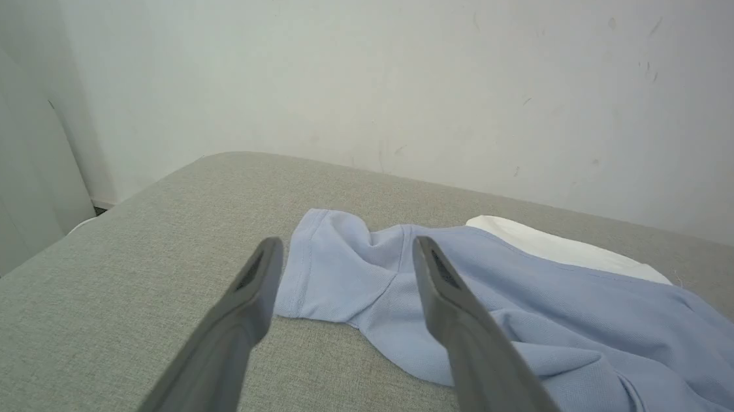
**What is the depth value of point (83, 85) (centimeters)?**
I'd estimate 73.9 cm.

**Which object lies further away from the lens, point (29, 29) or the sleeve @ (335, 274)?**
Farther: point (29, 29)

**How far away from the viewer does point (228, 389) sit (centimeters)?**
Roughly 6.4 cm.

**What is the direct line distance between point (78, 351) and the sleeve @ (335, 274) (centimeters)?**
I get 19.0 cm.

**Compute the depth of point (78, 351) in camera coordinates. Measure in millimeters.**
Roughly 205 mm from the viewpoint.

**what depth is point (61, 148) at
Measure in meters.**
Close to 0.786 m.

